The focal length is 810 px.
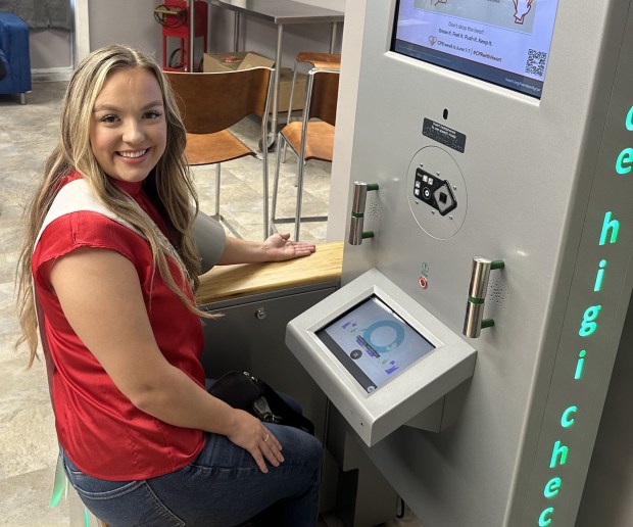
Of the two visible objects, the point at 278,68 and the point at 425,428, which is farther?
the point at 278,68

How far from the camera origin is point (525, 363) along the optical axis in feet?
3.74

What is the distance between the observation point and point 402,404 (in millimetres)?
1257

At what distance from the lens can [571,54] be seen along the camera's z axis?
3.18 ft

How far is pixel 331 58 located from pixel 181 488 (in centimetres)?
344

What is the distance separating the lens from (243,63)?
5.21m

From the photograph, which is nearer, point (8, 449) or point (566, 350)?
point (566, 350)

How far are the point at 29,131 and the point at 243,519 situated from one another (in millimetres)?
4341

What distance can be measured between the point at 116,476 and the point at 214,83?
1981mm

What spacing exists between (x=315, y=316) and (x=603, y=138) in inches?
25.8

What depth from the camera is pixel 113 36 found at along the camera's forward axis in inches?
261

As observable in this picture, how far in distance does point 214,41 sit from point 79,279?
19.6ft

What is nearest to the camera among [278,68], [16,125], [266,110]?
[266,110]

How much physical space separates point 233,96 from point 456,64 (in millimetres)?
2022

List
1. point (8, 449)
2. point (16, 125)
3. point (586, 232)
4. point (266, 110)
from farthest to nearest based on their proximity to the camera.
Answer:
point (16, 125) → point (266, 110) → point (8, 449) → point (586, 232)

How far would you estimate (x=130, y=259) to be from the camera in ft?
4.03

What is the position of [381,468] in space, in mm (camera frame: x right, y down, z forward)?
(130, 410, 1621)

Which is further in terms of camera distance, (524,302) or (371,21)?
(371,21)

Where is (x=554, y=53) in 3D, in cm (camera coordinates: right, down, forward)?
(29, -26, 99)

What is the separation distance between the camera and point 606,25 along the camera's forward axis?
917 mm

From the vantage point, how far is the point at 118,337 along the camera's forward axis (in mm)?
1208

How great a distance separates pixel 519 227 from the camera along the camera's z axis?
3.62ft

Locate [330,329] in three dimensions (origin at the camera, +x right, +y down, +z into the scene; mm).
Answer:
(25, 119, 1460)
